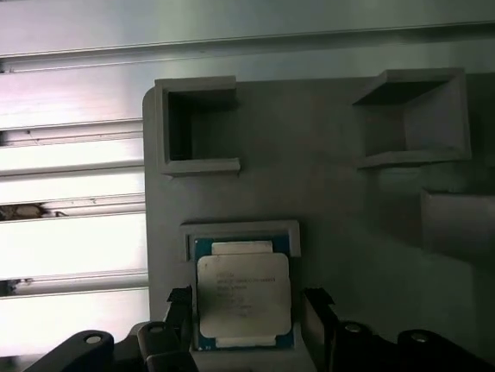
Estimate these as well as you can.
<question>how wide would u say the grey moulded holder near column 412, row 110 is</question>
<answer>0.048 m</answer>
